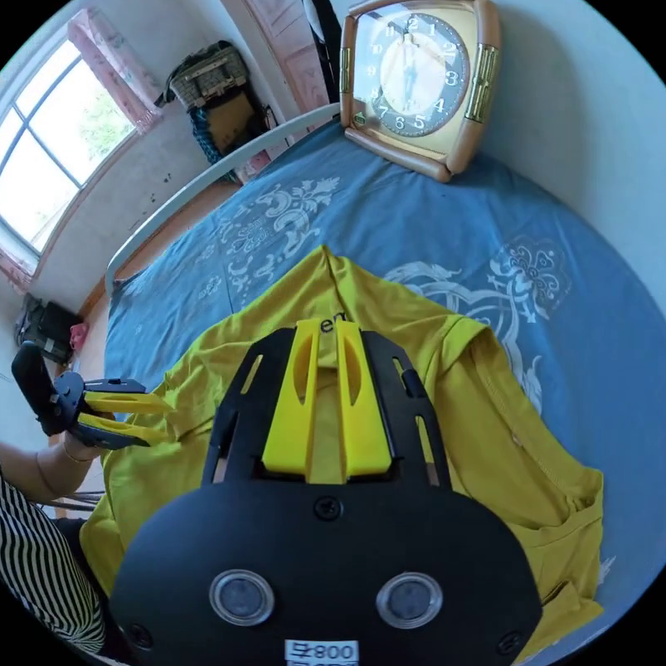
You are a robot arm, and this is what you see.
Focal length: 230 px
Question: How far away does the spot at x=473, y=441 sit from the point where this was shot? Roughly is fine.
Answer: Approx. 23 centimetres

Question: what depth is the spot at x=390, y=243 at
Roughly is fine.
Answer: Approx. 38 centimetres

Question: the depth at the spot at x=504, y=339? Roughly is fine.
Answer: Approx. 26 centimetres

